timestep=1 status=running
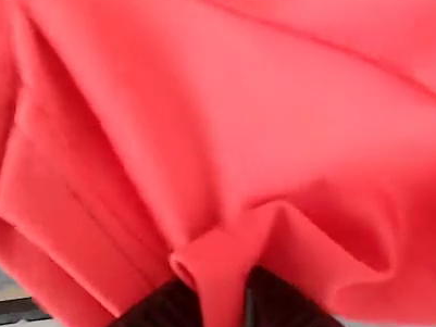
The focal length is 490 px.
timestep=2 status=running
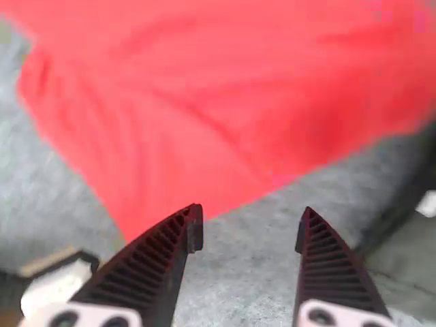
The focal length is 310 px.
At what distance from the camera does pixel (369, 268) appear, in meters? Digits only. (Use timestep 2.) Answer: 0.199
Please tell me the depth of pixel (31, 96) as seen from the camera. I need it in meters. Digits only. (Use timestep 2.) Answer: 0.178
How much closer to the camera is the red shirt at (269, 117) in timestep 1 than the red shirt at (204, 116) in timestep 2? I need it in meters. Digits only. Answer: 0.063
